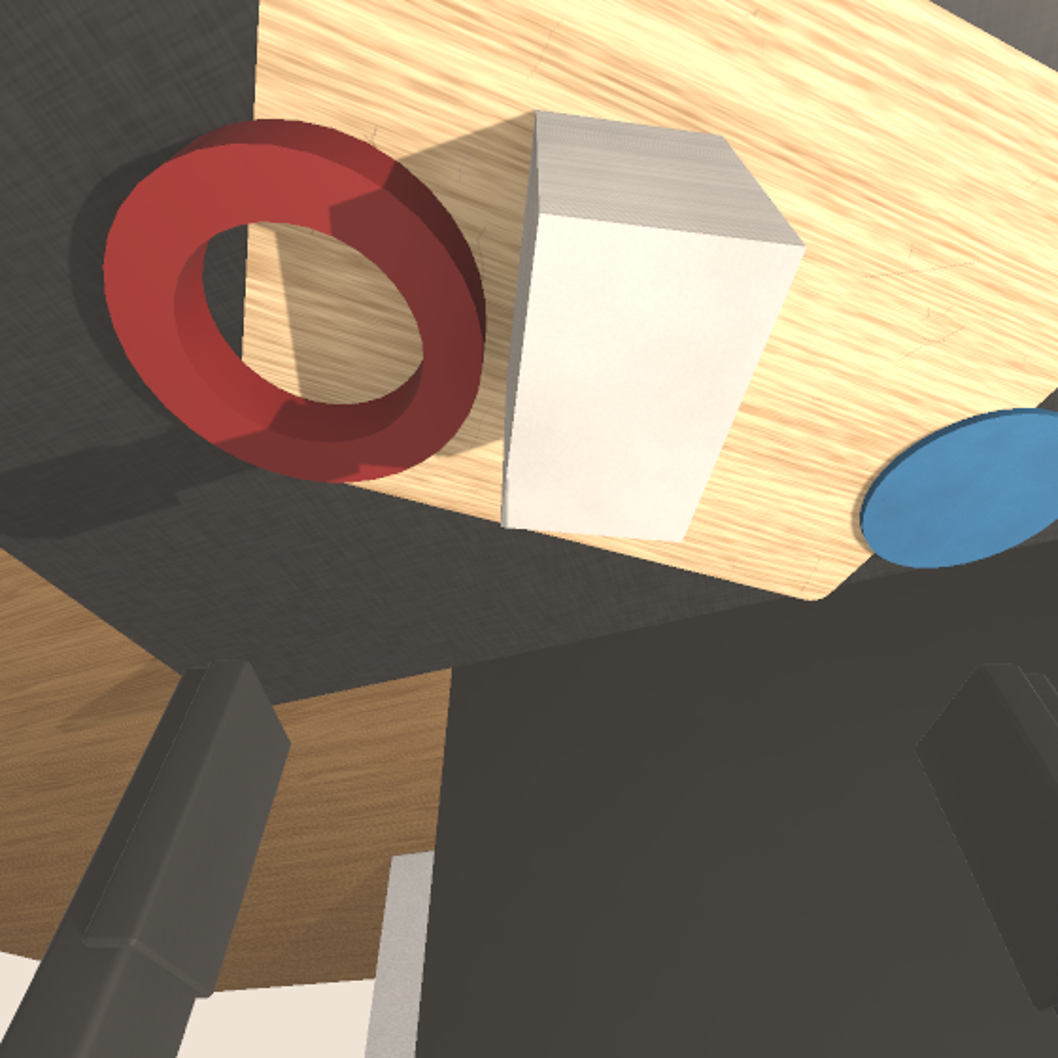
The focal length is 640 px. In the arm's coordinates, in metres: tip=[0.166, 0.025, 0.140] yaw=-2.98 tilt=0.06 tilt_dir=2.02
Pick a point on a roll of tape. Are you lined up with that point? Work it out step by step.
Roll of tape: pixel (329, 201)
Spot straight below the gripper: (577, 420)
Offset right in the image ≈ -0.066 m
Offset up in the image ≈ 0.033 m
Image right, in the arm's axes = (cos(yaw), sin(yaw)) = (cos(-2.98), sin(-2.98)) = (-0.987, -0.161)
Image up, in the arm's axes = (-sin(yaw), cos(yaw)) = (0.161, -0.987)
Move = offset right × image right + offset up × image up = -0.066 × (-0.987, -0.161) + 0.033 × (0.161, -0.987) = (0.070, -0.022) m
New position = tip + move = (0.166, 0.025) + (0.070, -0.022) = (0.236, 0.003) m
Length of the move = √(0.070² + (-0.022)²) = 0.073 m
Lined up (within 0.02 m)? 0.073 ≥ 0.02, so no
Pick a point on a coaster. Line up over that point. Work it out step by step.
Coaster: pixel (966, 490)
Spot straight below the gripper: (577, 420)
Offset right in the image ≈ 0.173 m
Offset up in the image ≈ -0.093 m
Image right, in the arm's axes = (cos(yaw), sin(yaw)) = (cos(-2.98), sin(-2.98)) = (-0.987, -0.161)
Image up, in the arm's axes = (-sin(yaw), cos(yaw)) = (0.161, -0.987)
Move = offset right × image right + offset up × image up = 0.173 × (-0.987, -0.161) + (-0.093) × (0.161, -0.987) = (-0.186, 0.064) m
New position = tip + move = (0.166, 0.025) + (-0.186, 0.064) = (-0.020, 0.089) m
Length of the move = √((-0.186)² + 0.064²) = 0.197 m
Lined up already (within 0.02 m)? 0.197 ≥ 0.02, so no
